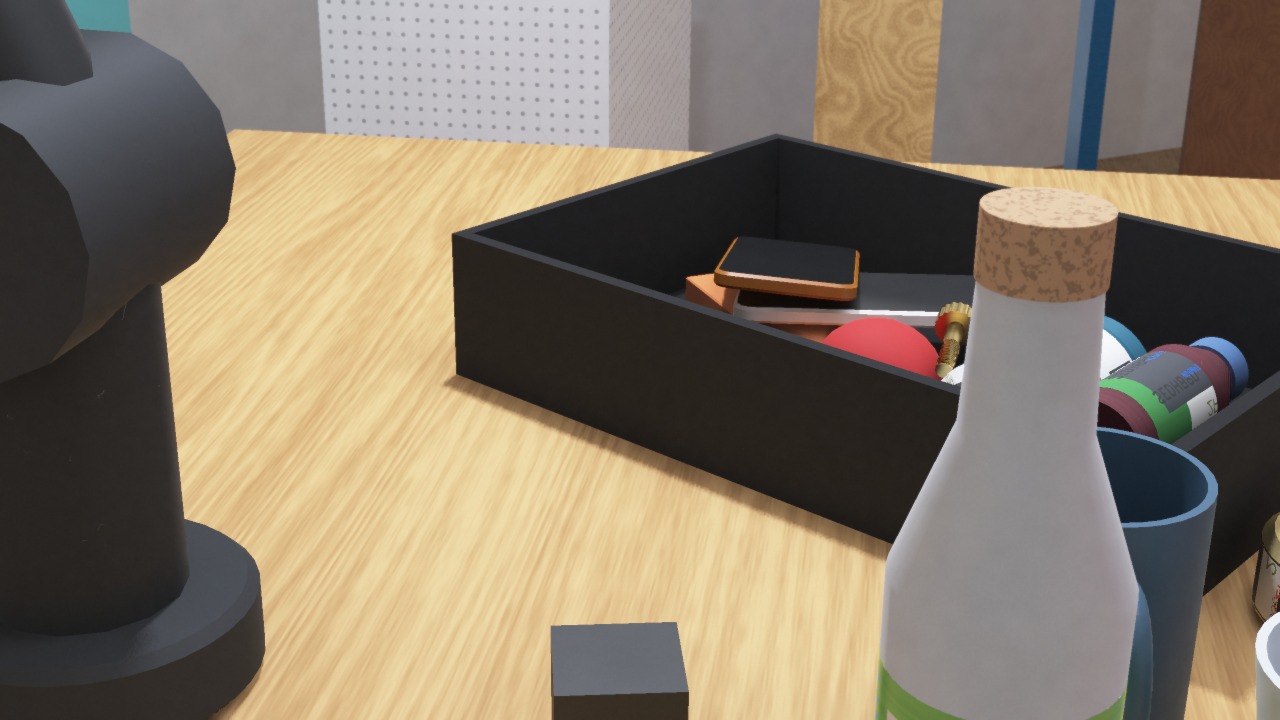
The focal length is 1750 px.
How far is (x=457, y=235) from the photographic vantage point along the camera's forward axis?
0.858m

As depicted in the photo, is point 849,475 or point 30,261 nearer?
point 30,261

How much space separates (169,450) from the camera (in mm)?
597

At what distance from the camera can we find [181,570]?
0.615m

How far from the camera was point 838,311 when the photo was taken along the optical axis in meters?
0.856

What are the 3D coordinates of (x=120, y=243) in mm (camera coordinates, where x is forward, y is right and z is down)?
(529, -157, -35)

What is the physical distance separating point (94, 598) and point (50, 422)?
65mm

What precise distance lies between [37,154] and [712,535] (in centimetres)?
33.3

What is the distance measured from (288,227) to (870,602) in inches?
21.89

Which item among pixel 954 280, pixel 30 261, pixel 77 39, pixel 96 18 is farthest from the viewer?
pixel 96 18

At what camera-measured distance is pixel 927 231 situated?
0.978 meters

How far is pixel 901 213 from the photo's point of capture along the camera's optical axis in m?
0.987

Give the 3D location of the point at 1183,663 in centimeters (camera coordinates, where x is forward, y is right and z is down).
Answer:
(56.0, 17.4, 9.7)

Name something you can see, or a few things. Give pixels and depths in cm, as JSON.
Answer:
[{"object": "bolt", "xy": [951, 334], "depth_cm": 77.6}]

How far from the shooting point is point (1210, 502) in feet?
1.784

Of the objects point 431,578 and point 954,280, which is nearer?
point 431,578

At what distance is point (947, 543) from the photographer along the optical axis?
0.402 meters

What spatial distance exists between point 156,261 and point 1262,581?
0.420 m
